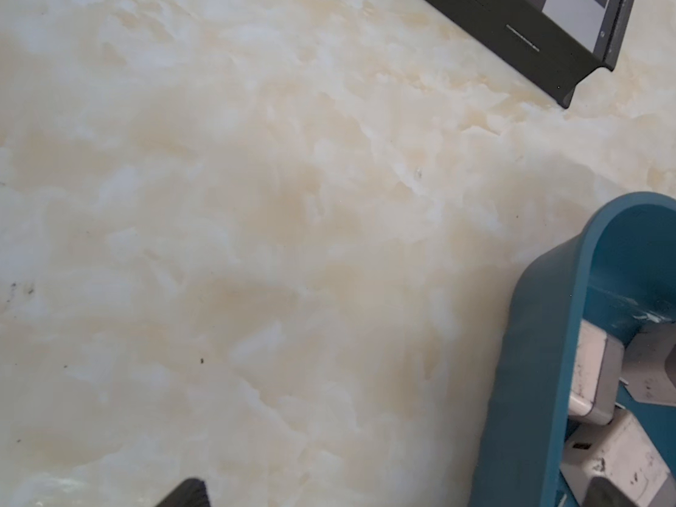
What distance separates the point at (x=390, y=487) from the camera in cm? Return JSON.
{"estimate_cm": 17.1}
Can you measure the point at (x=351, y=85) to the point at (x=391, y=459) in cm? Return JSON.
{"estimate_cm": 17.2}
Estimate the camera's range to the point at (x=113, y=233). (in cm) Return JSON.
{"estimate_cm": 17.7}
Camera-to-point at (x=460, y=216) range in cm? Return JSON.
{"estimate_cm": 21.1}
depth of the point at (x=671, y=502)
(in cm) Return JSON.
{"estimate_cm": 16.0}
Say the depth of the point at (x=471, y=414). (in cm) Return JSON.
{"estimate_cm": 18.5}
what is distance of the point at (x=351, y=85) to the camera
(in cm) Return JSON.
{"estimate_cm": 21.7}
